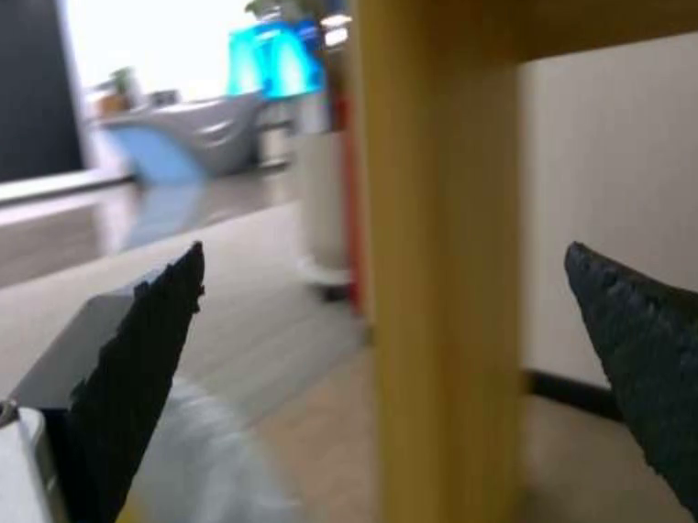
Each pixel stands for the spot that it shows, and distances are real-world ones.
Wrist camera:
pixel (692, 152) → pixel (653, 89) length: 4 in
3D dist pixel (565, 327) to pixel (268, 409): 26 in
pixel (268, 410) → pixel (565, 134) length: 30 in
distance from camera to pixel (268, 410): 41 in
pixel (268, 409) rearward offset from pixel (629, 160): 10 in
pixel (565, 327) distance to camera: 36 in
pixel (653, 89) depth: 29 in
